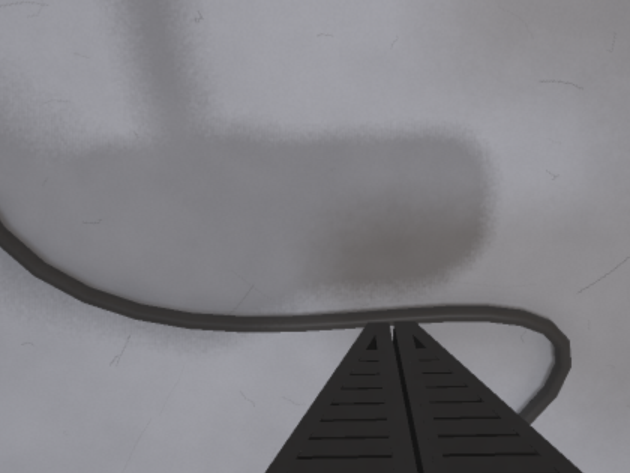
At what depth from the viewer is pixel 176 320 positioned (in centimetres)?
21.4

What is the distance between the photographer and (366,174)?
0.649ft

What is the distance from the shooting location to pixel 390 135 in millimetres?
192

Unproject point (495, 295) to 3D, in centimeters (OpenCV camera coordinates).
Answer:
(5.8, 1.9, 21.9)

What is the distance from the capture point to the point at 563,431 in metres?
0.247

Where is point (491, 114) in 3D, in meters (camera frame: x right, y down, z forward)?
(0.050, -0.034, 0.190)

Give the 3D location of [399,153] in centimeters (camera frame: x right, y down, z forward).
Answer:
(2.4, -2.4, 19.5)

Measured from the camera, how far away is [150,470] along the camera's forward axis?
0.251m

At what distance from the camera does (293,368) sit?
23.1 cm

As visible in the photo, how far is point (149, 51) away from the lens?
179 mm

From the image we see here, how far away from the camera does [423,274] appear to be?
214mm

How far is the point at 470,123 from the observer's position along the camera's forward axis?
19.1 centimetres
